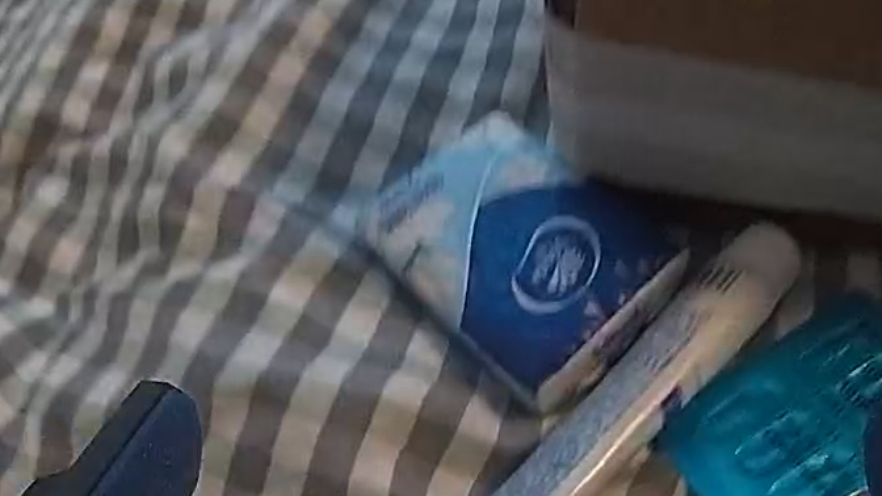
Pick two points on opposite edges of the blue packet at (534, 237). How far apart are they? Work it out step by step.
Physical size ≈ 5.1 cm
Edge pixels: (448, 327), (589, 182)
Apparent size = √((589 − 448)² + (327 − 182)²) = 202 px
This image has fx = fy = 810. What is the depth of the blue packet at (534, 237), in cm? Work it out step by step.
Distance = focal length × physical size / apparent size = 810 × 5.1 / 202 = 20.5 cm
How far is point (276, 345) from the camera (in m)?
0.184
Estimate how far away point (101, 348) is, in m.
0.189
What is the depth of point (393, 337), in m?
0.194
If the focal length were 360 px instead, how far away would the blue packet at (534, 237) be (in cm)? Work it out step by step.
Distance = focal length × physical size / apparent size = 360 × 5.1 / 202 = 9.1 cm
